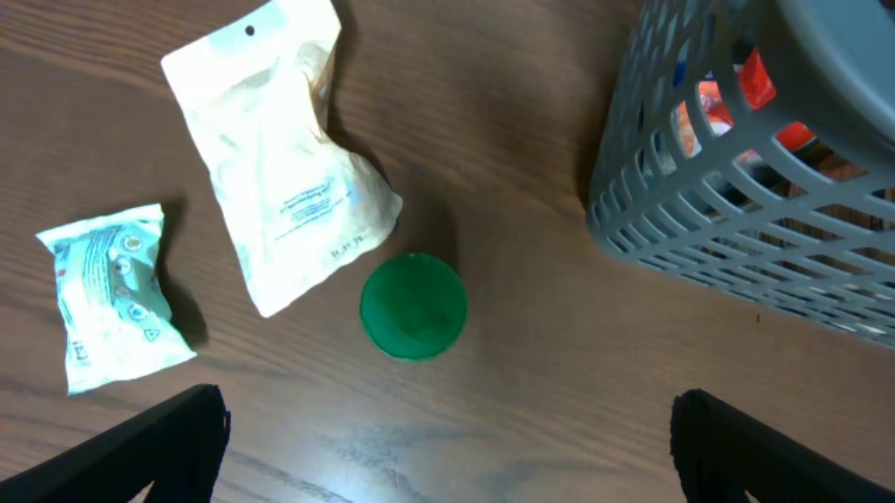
The sideways correction needed to align the end effector with the green-lidded jar seen at (413, 303) is two centimetres to the left.
The white pouch seen at (280, 166) appears at a camera distance of thirty-four centimetres.
The depth at the green-lidded jar seen at (413, 303) is twenty-seven centimetres.
The gap between the jaw tips and the small pale blue packet seen at (108, 291) is about thirty centimetres.
In the photo, the white pouch seen at (280, 166) is found to the left of the gripper.
